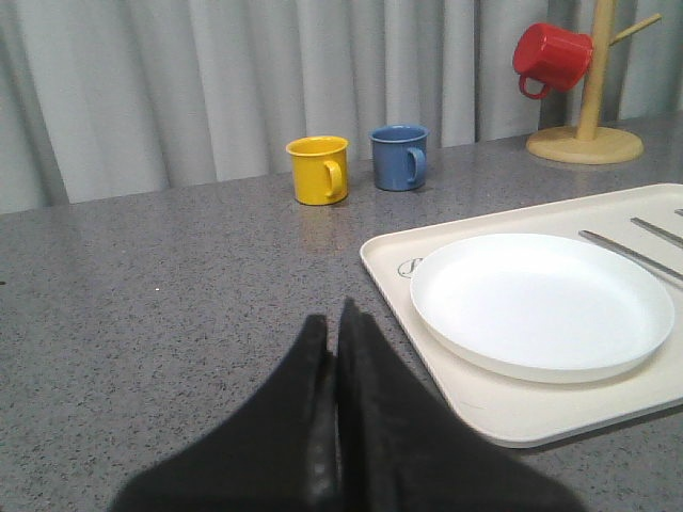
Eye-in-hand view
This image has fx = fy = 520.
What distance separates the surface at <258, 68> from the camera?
710mm.
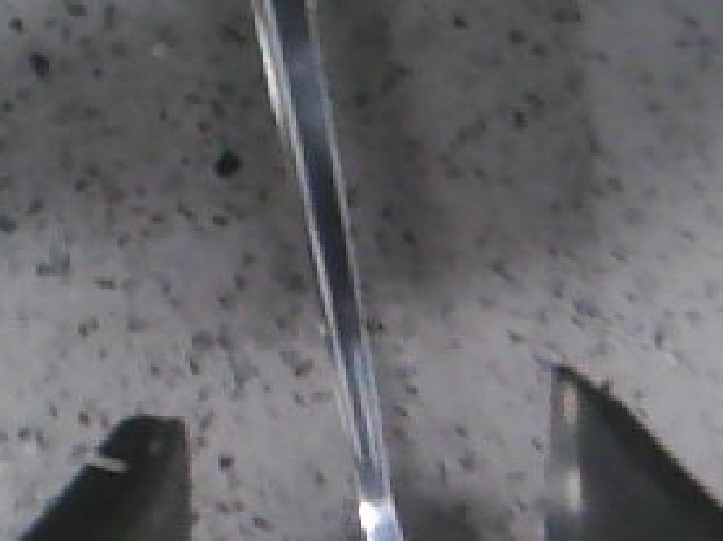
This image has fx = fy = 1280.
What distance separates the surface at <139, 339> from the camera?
173mm.
